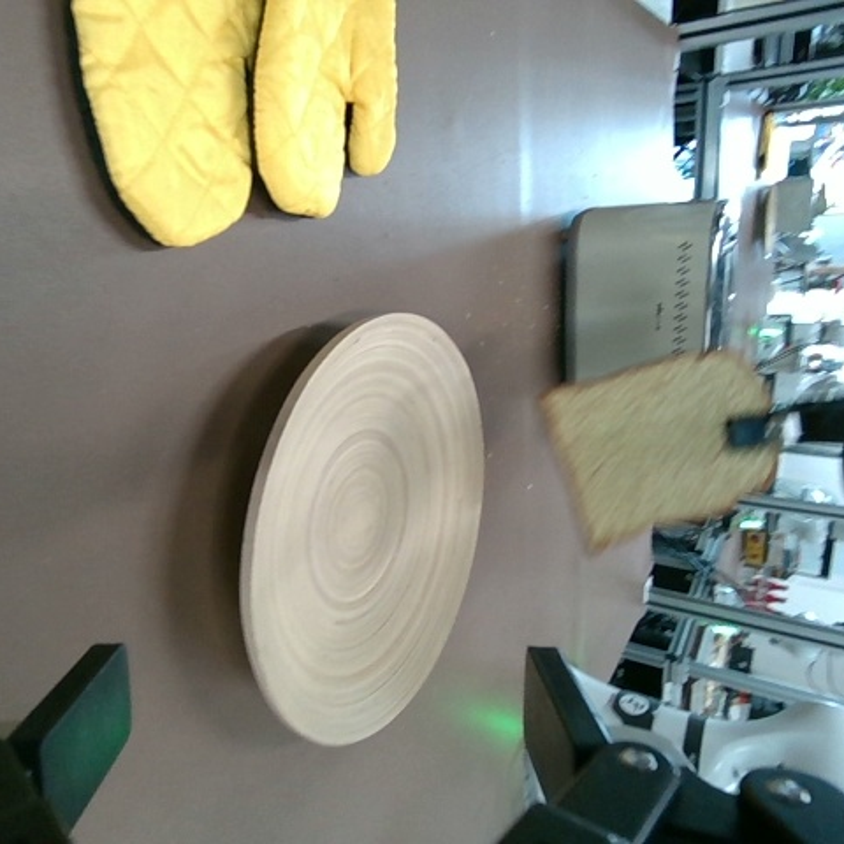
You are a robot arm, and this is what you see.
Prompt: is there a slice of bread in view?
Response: yes, there's a slice of bread being held up by a gripper.

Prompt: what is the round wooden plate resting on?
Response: the round wooden plate is on the grayish-brown table.

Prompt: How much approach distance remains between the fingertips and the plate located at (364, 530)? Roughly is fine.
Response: 33 cm

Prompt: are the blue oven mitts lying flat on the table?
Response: they're lying on the table, but the oven mitts are yellow, not blue.

